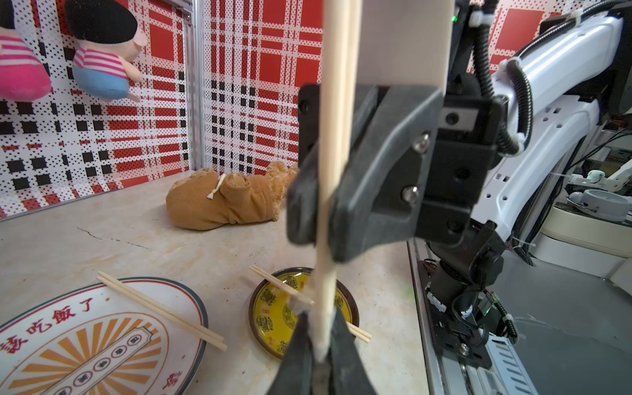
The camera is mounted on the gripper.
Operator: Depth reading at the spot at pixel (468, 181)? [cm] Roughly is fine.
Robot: About 11 centimetres from the camera.
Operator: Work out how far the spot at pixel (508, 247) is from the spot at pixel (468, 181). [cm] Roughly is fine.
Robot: My estimate is 68 centimetres.
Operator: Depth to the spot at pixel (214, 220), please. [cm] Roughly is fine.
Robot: Roughly 44 centimetres from the viewpoint.
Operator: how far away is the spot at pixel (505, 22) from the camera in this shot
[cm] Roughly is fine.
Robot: Depth: 49 centimetres.
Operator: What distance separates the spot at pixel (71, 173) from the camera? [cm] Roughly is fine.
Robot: 50 centimetres, roughly.
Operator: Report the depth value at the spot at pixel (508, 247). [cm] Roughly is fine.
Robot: Around 60 centimetres.
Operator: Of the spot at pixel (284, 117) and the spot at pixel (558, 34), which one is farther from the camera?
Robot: The spot at pixel (284, 117) lies farther out.
